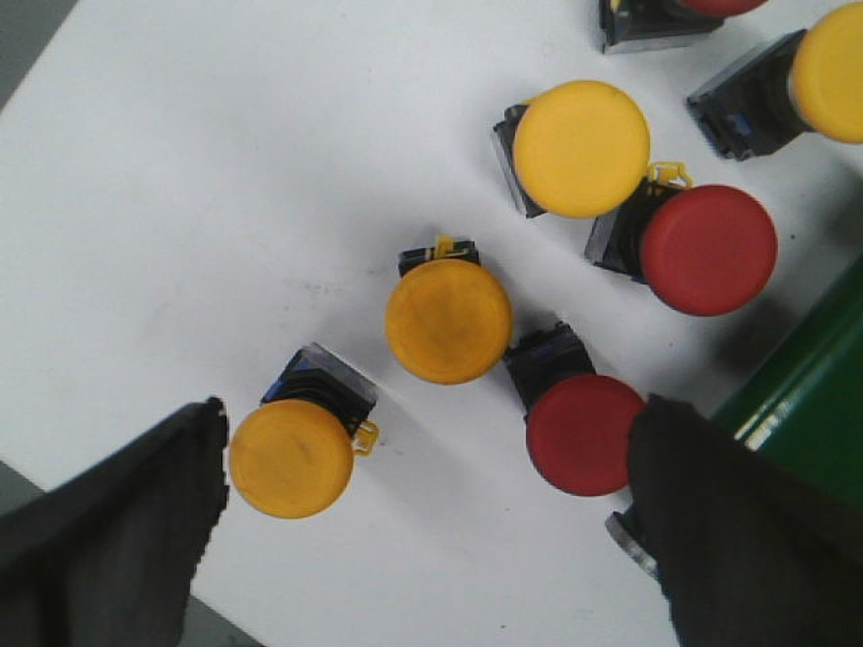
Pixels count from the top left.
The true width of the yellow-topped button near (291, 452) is 1.5 inches.
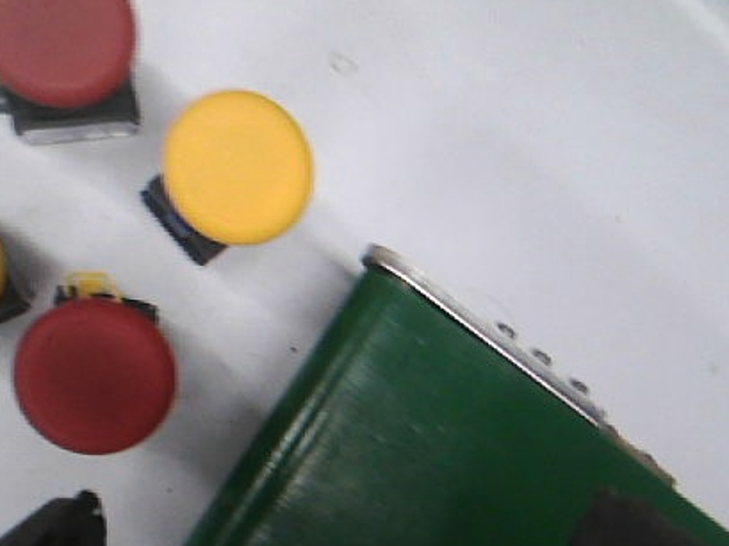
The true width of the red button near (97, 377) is 1.5 inches.
